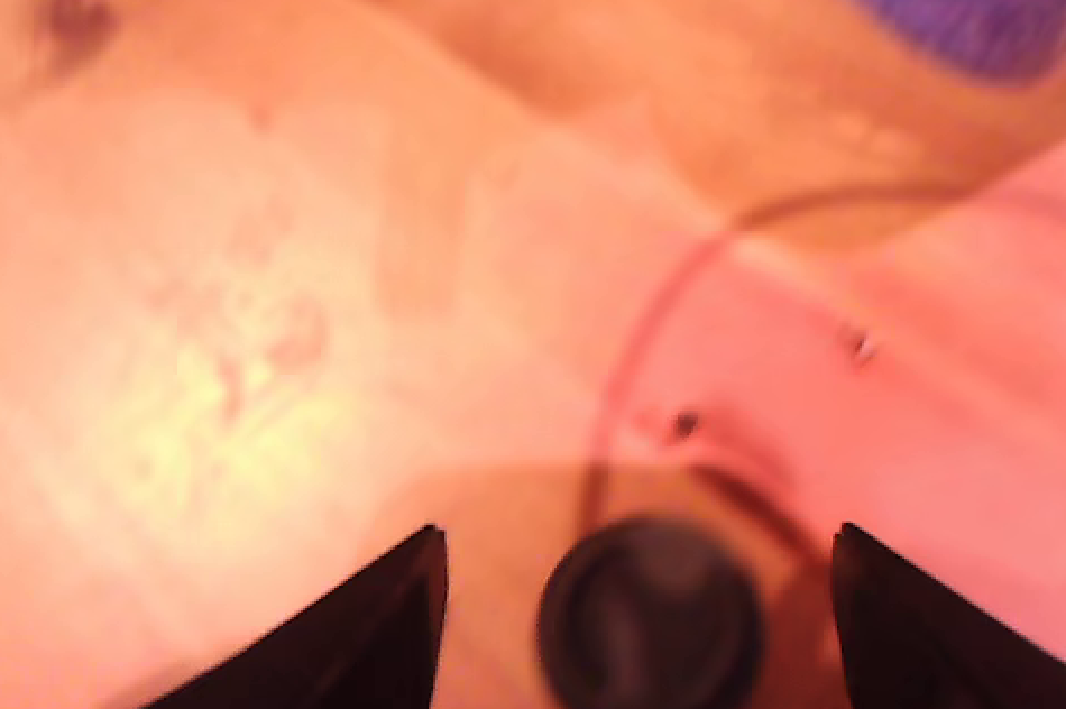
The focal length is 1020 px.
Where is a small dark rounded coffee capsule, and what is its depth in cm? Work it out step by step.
Position in the image: (620, 658)
Edge pixels: (539, 636), (761, 636)
Size in the image = 761 - 539 = 222 px
Actual size ≈ 4.1 cm
Depth = focal length · actual size / size in the image = 1020 · 4.1 / 222 = 18.8 cm
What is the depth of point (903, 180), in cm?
22.8
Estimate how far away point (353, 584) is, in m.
0.112
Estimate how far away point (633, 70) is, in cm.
25.5
